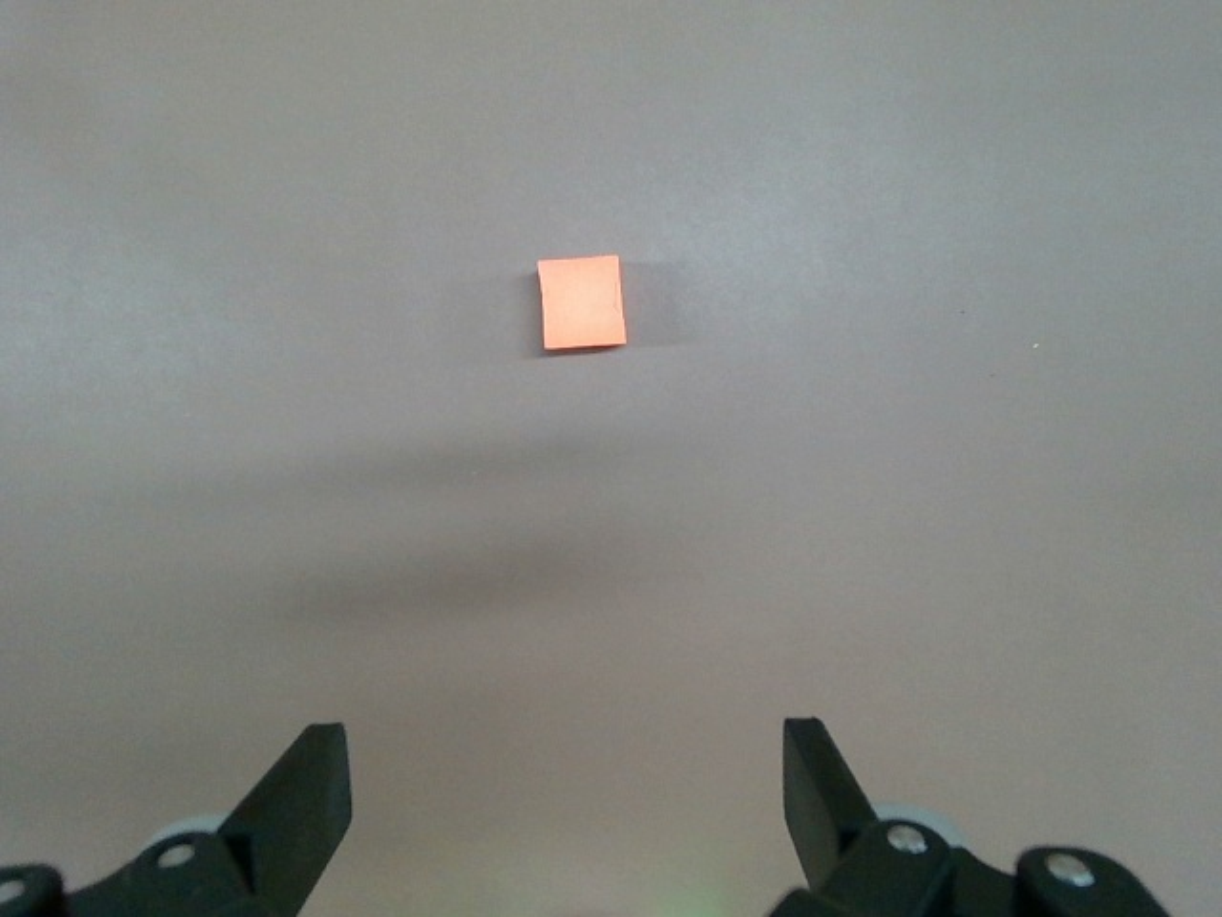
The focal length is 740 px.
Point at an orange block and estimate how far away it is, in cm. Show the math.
Pixel: (583, 297)
Edge pixels: (579, 259), (585, 347)
Apparent size = sqrt((585 - 579)**2 + (347 - 259)**2) = 88 px
Physical size ~ 6.4 cm
Depth = focal length * physical size / apparent size = 740 * 6.4 / 88 = 53.8 cm
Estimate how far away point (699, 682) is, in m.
0.640
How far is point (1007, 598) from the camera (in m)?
0.624
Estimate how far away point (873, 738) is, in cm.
64.9
